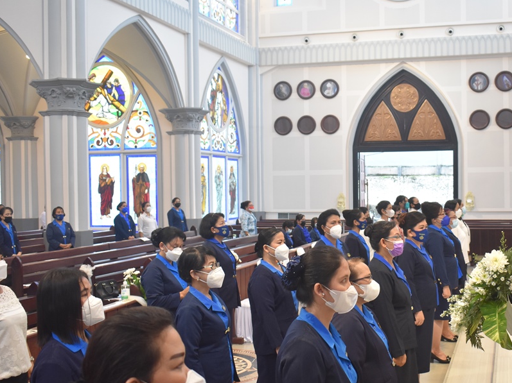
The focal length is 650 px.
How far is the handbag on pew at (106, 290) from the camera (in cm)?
662.9
